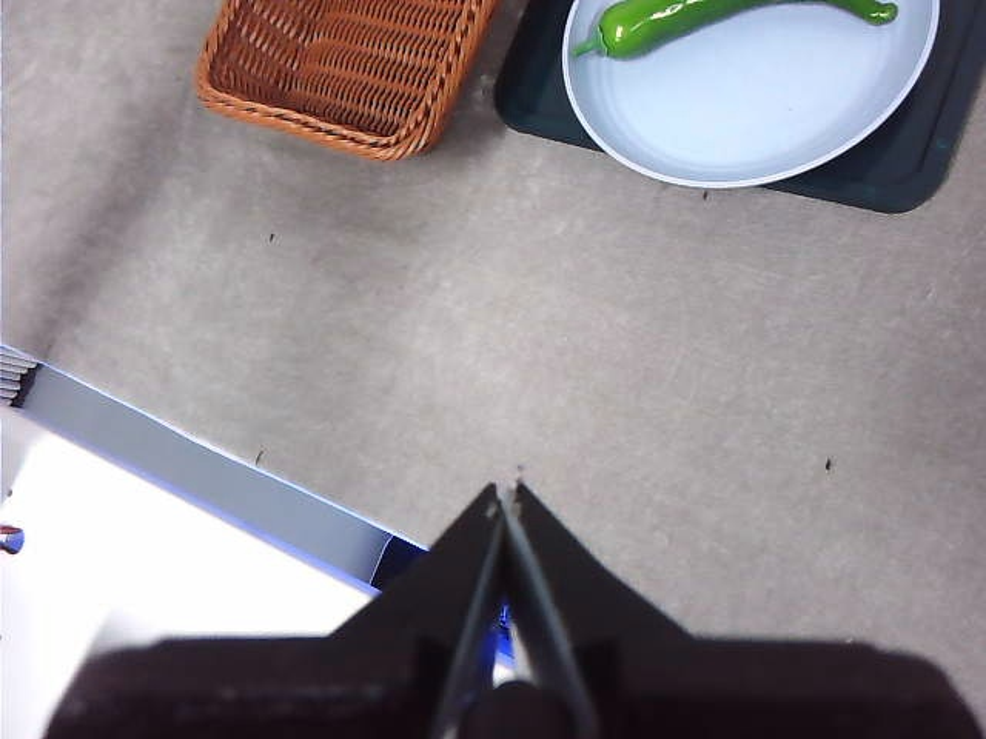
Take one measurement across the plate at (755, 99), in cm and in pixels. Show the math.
Physical span ~ 17.9 cm
Edges: (567, 93), (906, 93)
Span in pixels = 906 - 567 = 339 px
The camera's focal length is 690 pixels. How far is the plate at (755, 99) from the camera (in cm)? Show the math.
Depth = focal length * physical span / span in pixels = 690 * 17.9 / 339 = 36.4 cm
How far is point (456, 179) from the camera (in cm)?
46.2
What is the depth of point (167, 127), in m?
0.556
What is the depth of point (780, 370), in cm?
37.6
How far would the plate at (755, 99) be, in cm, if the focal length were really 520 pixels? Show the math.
Depth = focal length * physical span / span in pixels = 520 * 17.9 / 339 = 27.5 cm
